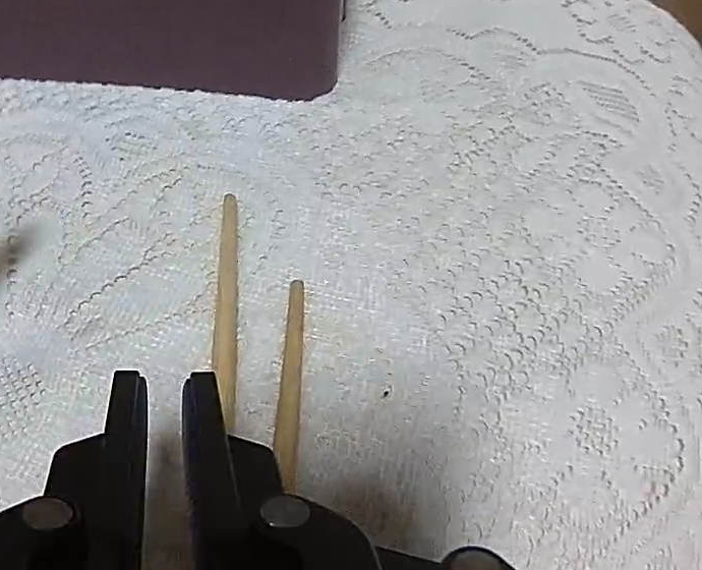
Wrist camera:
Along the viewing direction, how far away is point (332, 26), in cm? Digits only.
22.3

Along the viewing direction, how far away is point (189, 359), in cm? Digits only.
17.7

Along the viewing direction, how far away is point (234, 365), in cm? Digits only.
17.7

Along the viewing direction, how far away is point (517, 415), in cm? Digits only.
17.7

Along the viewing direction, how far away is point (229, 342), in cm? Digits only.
18.0

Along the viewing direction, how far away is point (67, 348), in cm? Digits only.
17.4

